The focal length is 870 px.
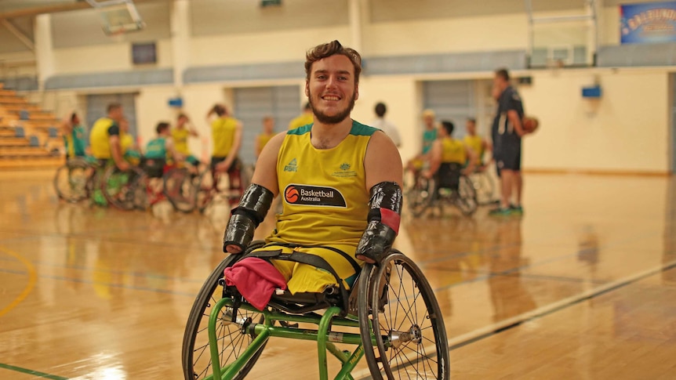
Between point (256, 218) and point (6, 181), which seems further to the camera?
point (6, 181)

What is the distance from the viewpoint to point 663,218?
9.77 meters

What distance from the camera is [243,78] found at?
853 inches

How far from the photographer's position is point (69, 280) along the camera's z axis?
630 cm

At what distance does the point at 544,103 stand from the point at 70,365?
15.1 metres

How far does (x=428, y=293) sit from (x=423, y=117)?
885cm

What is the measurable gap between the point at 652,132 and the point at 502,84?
794 centimetres

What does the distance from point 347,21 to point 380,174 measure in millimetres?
17503

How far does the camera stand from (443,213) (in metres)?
10.7

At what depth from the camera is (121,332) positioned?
4594mm

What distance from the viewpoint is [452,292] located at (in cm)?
562

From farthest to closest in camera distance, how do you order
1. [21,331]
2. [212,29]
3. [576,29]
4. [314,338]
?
[212,29], [576,29], [21,331], [314,338]

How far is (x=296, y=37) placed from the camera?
69.2 ft

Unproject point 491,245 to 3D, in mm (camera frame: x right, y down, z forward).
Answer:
(1375, 500, 7832)

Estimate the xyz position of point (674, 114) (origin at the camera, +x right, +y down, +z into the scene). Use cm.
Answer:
(648, -145, 1684)

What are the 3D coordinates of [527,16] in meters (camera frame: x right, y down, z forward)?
(3.87, -3.54, 17.83)

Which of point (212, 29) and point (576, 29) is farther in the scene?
point (212, 29)

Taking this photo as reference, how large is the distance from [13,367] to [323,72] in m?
1.97

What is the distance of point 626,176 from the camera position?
16.7 meters

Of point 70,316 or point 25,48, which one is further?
point 25,48

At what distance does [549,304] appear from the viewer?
518 cm

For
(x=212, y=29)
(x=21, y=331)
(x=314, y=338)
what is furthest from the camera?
(x=212, y=29)

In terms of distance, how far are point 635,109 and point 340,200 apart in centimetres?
1495
